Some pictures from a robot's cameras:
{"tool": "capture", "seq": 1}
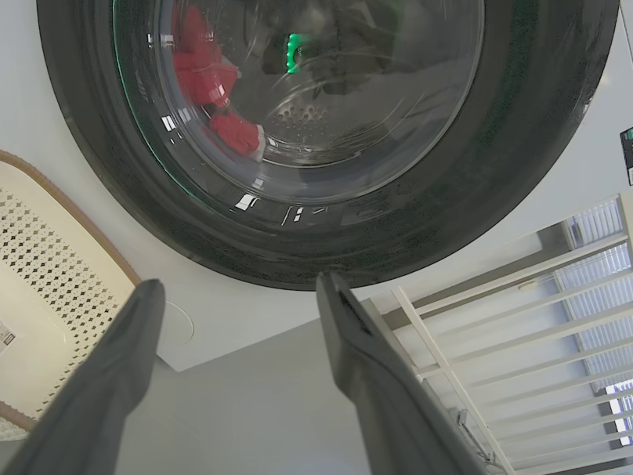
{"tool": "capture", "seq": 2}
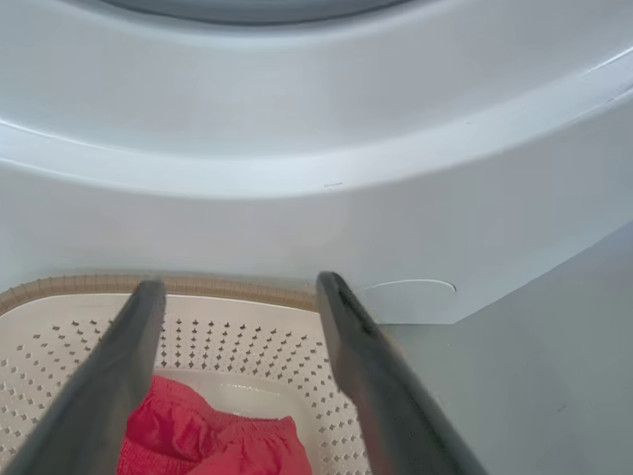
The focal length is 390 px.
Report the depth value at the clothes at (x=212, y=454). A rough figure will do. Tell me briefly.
25 centimeters.

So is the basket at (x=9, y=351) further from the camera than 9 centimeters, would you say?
yep

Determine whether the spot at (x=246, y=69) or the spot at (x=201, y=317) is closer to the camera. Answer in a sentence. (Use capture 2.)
The spot at (x=246, y=69) is closer.

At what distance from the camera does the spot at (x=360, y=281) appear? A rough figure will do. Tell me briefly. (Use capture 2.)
28 centimeters from the camera.

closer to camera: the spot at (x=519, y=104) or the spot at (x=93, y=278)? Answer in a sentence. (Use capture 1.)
The nearer one is the spot at (x=519, y=104).

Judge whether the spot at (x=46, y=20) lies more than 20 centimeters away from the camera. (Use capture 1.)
yep

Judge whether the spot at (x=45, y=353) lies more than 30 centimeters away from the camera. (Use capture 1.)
yep

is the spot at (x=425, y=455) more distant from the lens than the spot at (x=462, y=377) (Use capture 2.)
nope

